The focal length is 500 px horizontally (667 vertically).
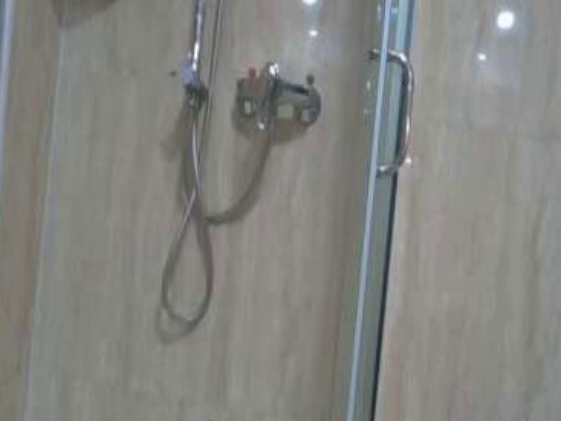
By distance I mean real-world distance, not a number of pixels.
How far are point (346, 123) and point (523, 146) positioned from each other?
0.426 m

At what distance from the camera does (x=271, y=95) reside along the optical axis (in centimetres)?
118.3

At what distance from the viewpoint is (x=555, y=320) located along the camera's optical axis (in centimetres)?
113.1

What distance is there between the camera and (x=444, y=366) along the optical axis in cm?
114.9

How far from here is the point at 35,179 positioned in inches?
49.09

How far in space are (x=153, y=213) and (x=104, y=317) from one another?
225mm

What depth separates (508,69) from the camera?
1.198 meters

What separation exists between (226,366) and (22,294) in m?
0.502

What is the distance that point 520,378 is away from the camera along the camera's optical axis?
3.695 ft

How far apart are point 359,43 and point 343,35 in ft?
0.149

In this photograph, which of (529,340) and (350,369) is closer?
(350,369)

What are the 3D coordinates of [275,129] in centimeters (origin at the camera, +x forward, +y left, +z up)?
(124.2, 1.0, 14.6)

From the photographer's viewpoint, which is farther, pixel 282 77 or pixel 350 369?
pixel 282 77

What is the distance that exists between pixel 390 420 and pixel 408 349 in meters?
0.133

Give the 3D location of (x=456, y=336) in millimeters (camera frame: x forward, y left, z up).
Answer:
(1153, -419, -223)

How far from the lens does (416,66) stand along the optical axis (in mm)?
1214

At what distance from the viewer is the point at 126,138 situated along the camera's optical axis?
1.275 m

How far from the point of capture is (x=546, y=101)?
1.181 metres

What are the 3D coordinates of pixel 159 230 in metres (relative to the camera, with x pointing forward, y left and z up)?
(1.244, 0.294, -0.038)

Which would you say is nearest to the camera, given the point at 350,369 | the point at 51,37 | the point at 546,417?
the point at 350,369

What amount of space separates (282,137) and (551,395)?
790mm

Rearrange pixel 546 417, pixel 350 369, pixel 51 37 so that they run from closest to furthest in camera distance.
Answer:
pixel 350 369, pixel 546 417, pixel 51 37
